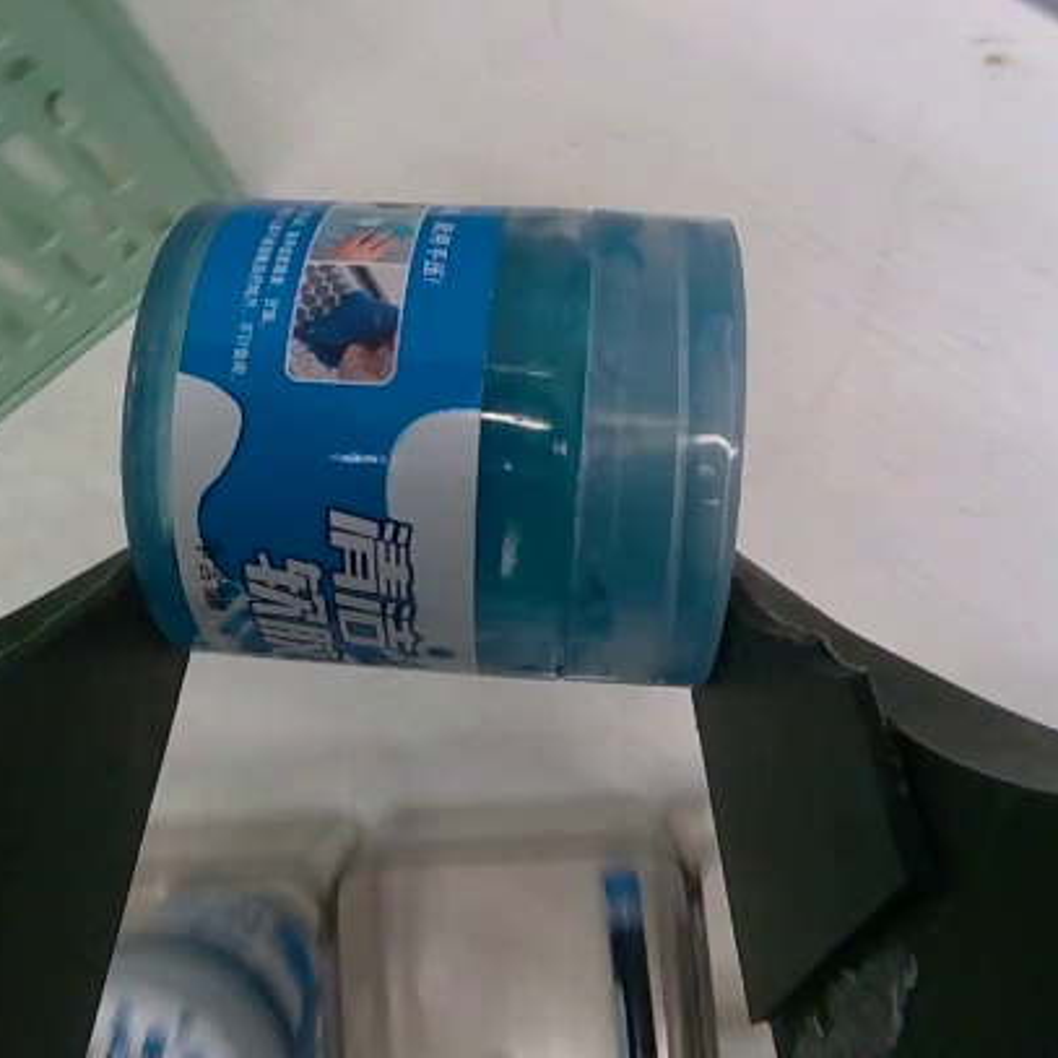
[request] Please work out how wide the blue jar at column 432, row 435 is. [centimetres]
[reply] About 6.9 cm.
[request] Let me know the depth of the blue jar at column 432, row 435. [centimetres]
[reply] Depth: 11.1 cm.
